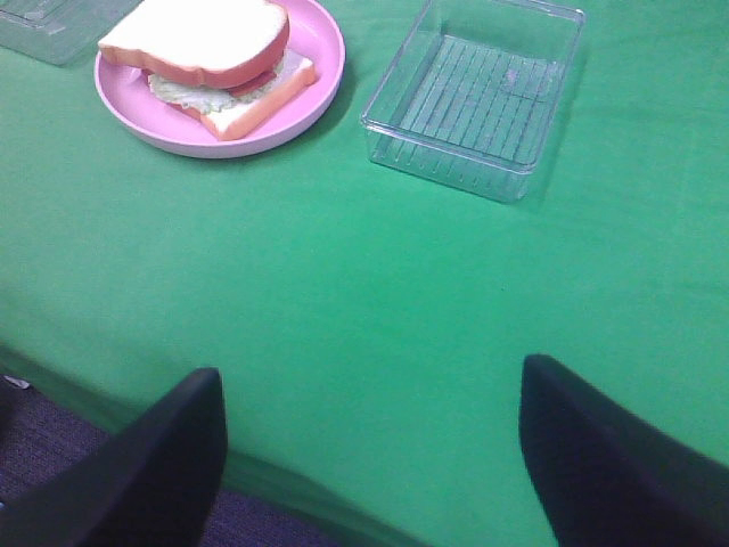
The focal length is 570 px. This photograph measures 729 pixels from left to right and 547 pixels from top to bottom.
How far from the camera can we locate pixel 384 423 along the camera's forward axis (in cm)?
34.0

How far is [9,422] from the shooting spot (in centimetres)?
106.7

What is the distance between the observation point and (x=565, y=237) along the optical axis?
41.2 cm

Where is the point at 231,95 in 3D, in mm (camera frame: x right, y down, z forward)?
(-104, -124, 448)

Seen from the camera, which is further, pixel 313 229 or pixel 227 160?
pixel 227 160

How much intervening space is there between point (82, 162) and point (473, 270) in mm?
311

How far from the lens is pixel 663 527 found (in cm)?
6.9

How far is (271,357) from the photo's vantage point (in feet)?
1.188

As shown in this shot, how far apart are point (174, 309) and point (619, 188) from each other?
336 millimetres

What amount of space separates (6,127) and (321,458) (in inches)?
14.66

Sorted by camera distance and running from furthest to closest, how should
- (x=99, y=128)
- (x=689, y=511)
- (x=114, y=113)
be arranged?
(x=99, y=128), (x=114, y=113), (x=689, y=511)

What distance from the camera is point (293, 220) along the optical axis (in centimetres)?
41.9

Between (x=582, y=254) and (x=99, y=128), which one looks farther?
(x=99, y=128)

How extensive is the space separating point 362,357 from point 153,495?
0.928 feet

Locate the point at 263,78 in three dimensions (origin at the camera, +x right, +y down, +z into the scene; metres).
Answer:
(-0.080, -0.140, 0.455)

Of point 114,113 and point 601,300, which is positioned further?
point 114,113

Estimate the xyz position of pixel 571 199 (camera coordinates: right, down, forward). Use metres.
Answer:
(0.155, -0.040, 0.430)

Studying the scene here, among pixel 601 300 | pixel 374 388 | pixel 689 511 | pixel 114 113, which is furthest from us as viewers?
pixel 114 113

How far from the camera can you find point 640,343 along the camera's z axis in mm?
367

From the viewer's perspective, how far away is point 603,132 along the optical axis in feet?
1.534

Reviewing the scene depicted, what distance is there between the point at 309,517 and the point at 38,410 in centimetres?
95.0

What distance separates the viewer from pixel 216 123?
0.442 meters

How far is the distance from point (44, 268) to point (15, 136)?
0.137 m
